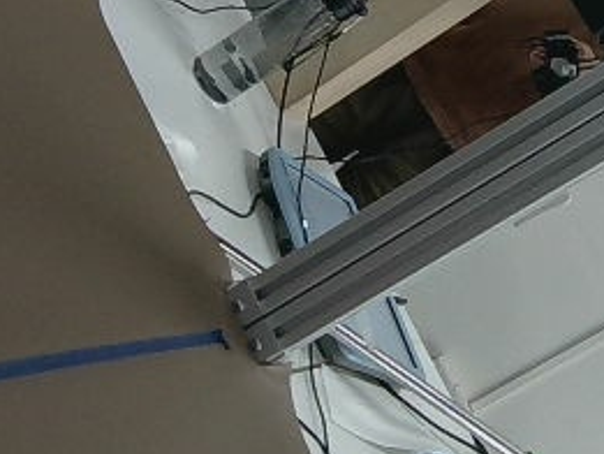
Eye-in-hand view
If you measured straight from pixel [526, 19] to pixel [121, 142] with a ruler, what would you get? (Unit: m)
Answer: approximately 1.133 meters
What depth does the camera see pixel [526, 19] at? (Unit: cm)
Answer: approximately 179.8 centimeters
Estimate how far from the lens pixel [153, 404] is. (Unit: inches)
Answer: approximately 27.2 inches
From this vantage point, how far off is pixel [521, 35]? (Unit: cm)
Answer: approximately 180.3 centimeters
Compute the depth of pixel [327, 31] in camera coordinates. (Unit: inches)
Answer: approximately 50.9 inches
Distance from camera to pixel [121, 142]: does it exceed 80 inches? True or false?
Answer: false
